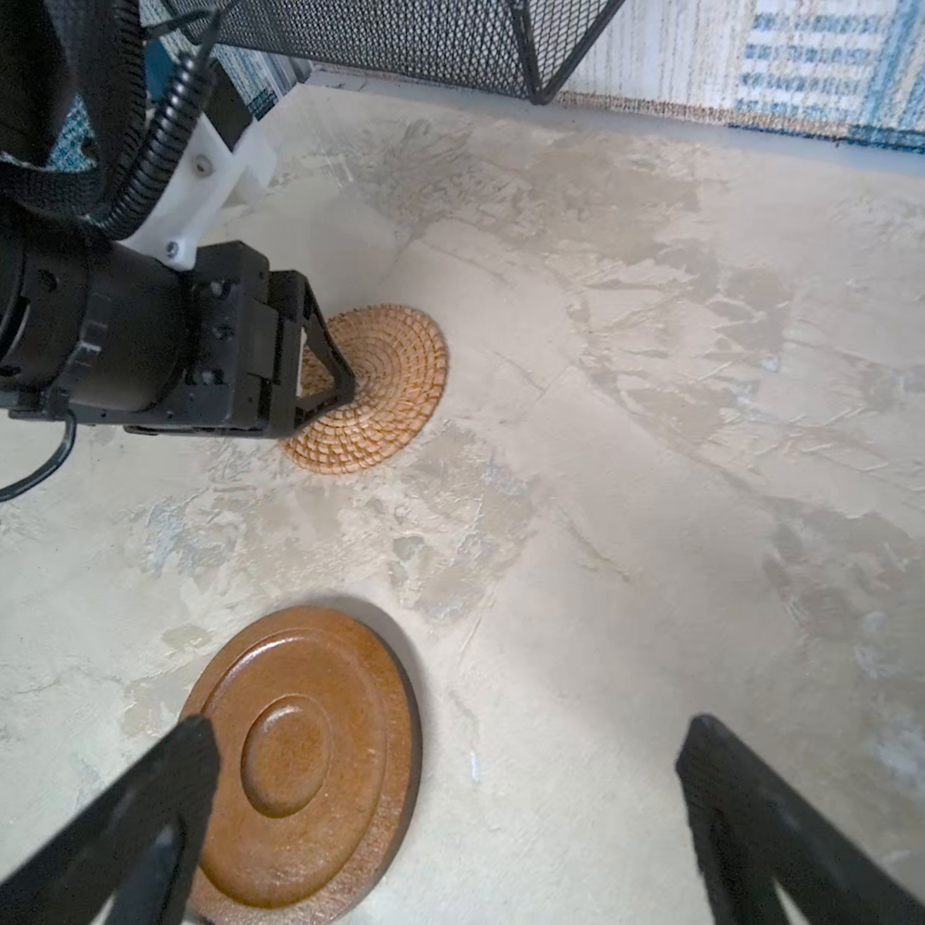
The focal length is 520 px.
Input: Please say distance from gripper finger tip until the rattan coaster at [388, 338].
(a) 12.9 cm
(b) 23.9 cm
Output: b
